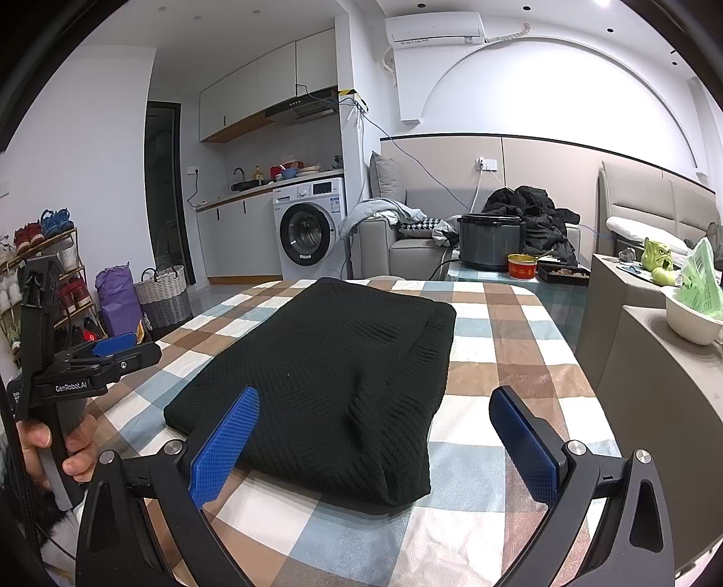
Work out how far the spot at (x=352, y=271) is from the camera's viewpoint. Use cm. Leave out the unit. 214.3
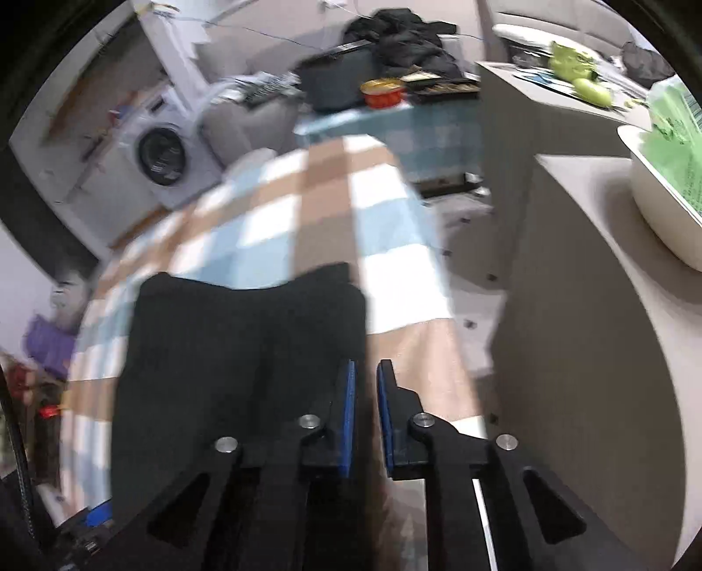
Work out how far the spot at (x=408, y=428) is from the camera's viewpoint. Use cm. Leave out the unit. 7.8
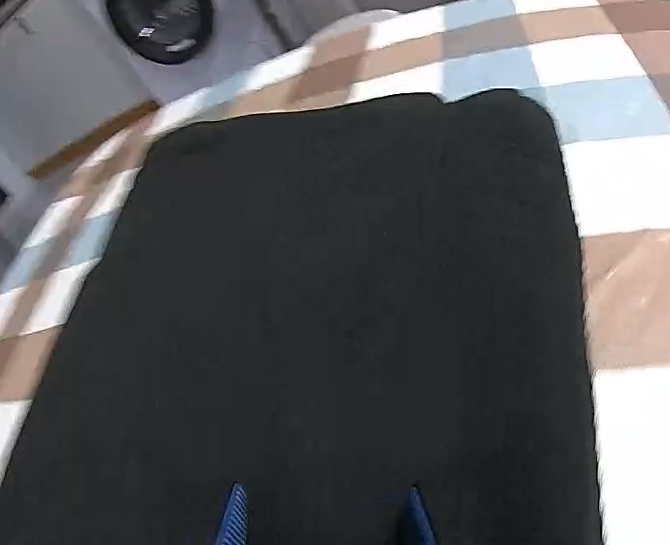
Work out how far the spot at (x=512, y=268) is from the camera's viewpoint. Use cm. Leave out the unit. 18.1
